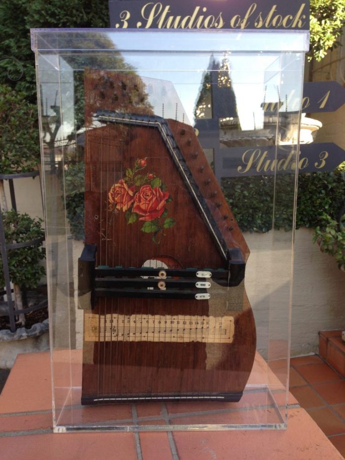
1. Ignore everything else; how wide is the autoharp? I need it in m.
0.246 meters.
2. I'm about to grab the acrylic display case. How wide is it? I need it in m.
0.358 meters.
3. Depth of the black chord bar at pixel (152, 293) from the viewer? I need it in m.
0.715 meters.
4. What is the longest dimension of the acrylic display case? I need it in m.
0.578 meters.
5. Estimate the physical length of the display case lid from the picture. I need it in m.
0.375 meters.
6. how big is the autoharp lengthwise
I need it in m.
0.469 meters.
